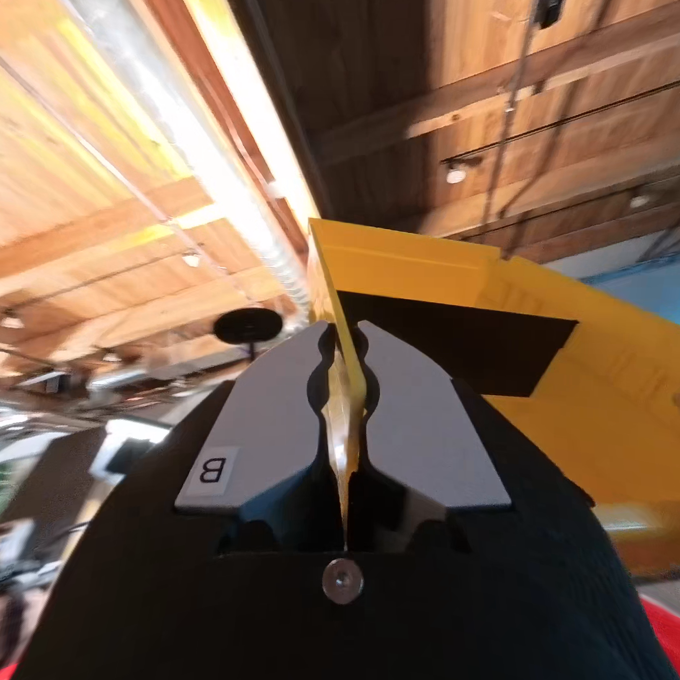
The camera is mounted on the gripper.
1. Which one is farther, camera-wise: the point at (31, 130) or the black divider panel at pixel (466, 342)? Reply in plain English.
Between the point at (31, 130) and the black divider panel at pixel (466, 342), the object deeper in the scene is the point at (31, 130).
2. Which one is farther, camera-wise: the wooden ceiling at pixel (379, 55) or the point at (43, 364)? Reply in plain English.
Between the wooden ceiling at pixel (379, 55) and the point at (43, 364), the object deeper in the scene is the point at (43, 364).
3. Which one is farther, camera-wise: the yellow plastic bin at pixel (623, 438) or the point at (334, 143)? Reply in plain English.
Between the yellow plastic bin at pixel (623, 438) and the point at (334, 143), the object deeper in the scene is the point at (334, 143).
